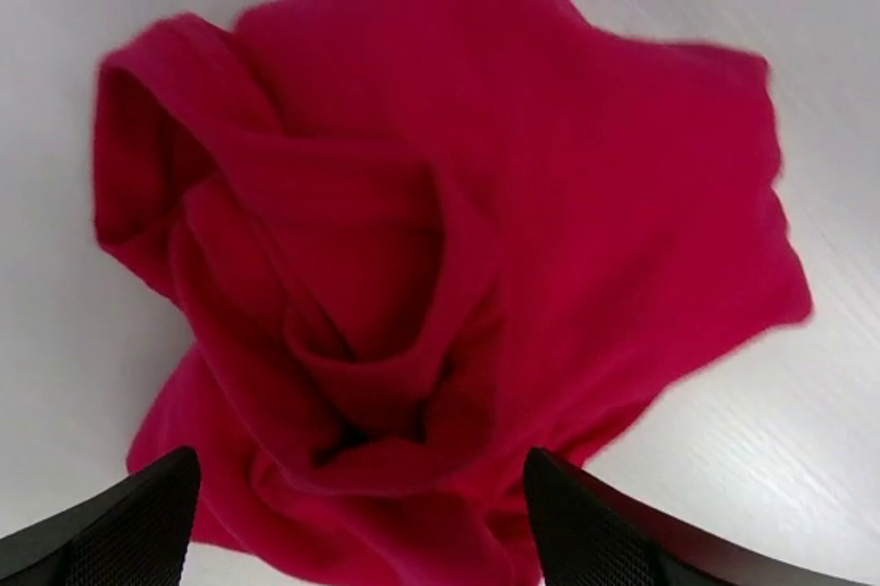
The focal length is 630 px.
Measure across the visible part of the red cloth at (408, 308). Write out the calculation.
Physical size ≈ 18.1 cm
Endpoints: (180, 308), (809, 308)
Apparent size = 809 − 180 = 629 px
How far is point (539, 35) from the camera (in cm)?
14.2
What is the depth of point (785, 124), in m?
0.204
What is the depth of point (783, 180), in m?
0.211
